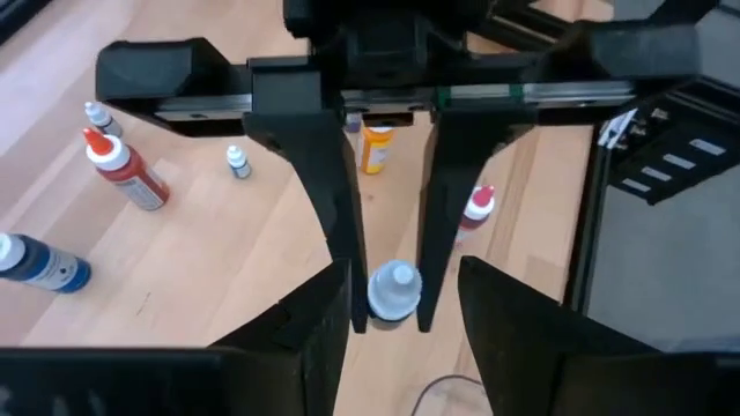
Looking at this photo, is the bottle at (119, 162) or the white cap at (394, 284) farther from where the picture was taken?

the bottle

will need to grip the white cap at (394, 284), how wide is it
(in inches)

0.7 inches

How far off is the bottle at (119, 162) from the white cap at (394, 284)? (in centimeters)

30.2 centimeters

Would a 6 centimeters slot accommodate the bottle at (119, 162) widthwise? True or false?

true

